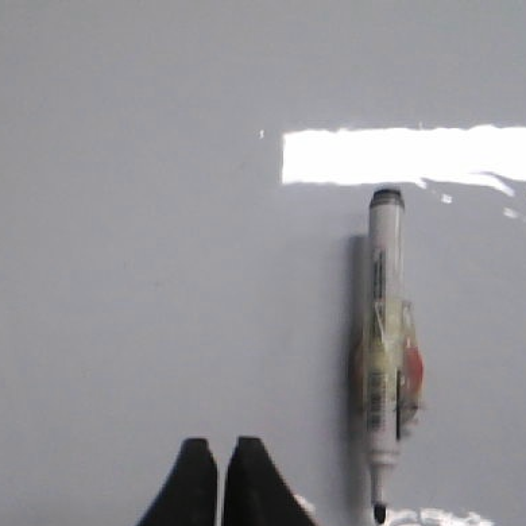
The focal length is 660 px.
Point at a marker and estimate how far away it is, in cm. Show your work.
Pixel: (385, 317)
Opposite edges: (383, 189), (383, 522)
Size in the image = 522 − 189 = 333 px
True size ≈ 13.9 cm
Depth = focal length × true size ÷ size in the image = 660 × 13.9 ÷ 333 = 27.5 cm
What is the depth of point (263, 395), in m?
0.294
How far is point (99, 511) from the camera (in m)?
0.277
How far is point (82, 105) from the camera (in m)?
0.331
